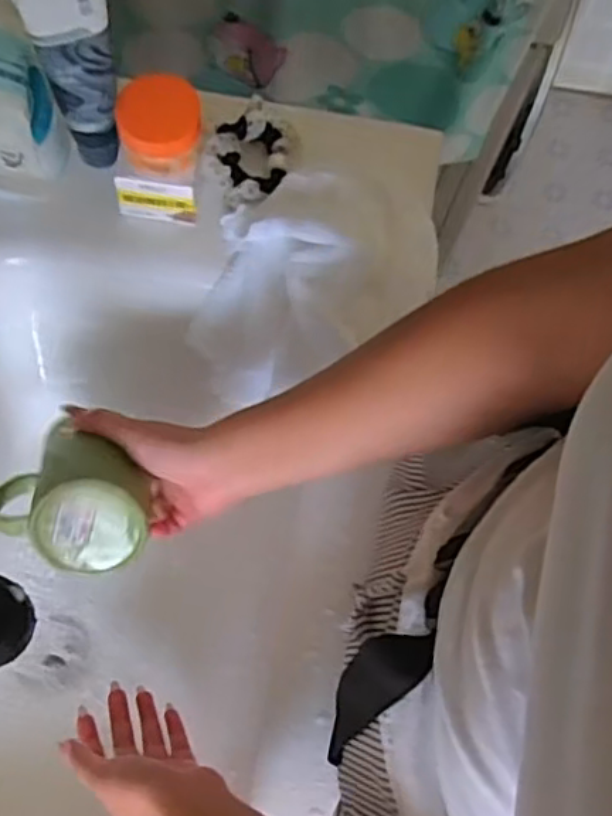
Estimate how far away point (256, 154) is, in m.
0.61
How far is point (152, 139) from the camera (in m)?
0.56
